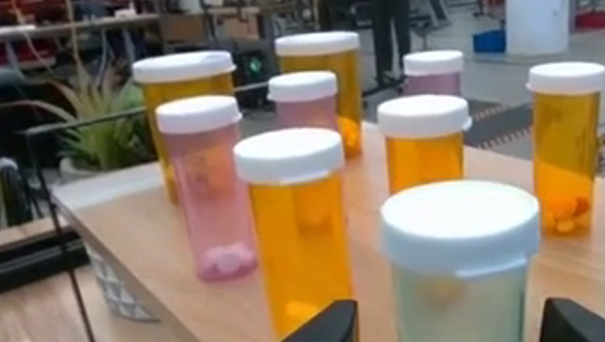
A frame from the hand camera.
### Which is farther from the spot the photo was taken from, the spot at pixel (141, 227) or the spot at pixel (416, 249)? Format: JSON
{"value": "spot at pixel (141, 227)"}

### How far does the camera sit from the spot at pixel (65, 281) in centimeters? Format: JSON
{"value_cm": 59.2}

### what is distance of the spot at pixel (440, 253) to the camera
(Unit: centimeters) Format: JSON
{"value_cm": 9.7}

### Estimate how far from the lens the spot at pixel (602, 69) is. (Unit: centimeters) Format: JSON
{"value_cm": 20.0}

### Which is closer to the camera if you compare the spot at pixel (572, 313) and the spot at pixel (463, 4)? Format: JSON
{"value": "spot at pixel (572, 313)"}

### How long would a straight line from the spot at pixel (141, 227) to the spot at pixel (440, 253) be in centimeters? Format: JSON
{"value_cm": 21.1}

